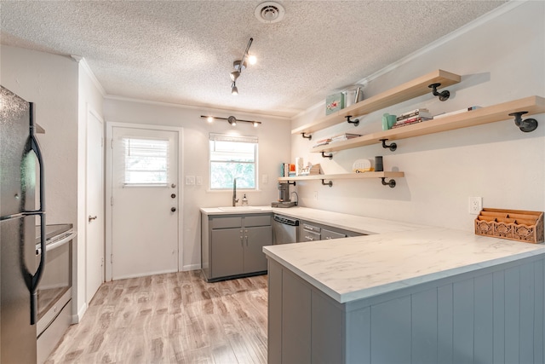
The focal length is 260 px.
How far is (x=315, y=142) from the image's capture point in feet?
12.1

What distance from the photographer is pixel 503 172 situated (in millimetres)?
1655

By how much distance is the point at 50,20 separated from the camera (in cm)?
177

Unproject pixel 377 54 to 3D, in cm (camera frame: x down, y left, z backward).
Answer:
(-109, -90, -224)

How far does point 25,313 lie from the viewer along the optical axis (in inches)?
44.9

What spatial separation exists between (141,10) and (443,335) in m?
2.37

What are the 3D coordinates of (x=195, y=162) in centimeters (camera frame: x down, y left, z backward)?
(-28, 110, -372)

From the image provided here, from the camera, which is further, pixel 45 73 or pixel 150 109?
pixel 150 109

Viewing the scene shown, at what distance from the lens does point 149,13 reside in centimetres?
170

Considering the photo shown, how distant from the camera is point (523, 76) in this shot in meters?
1.57

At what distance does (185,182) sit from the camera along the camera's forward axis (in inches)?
144

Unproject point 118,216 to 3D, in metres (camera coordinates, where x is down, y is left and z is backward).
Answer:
(0.44, 1.96, -3.33)

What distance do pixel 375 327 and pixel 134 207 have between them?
3308mm

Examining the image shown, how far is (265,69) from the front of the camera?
2.52m

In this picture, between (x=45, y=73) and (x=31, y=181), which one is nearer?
(x=31, y=181)

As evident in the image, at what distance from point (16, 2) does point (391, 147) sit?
291 cm

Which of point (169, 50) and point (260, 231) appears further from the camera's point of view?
point (260, 231)

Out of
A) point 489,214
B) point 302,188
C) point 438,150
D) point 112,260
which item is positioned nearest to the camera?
point 489,214

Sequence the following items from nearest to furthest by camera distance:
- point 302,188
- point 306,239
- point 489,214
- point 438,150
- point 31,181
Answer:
point 31,181 → point 489,214 → point 438,150 → point 306,239 → point 302,188

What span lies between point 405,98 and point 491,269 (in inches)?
60.9

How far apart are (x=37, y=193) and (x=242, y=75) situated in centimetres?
211

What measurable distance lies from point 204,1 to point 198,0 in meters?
0.03

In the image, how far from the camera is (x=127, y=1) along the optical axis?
158cm
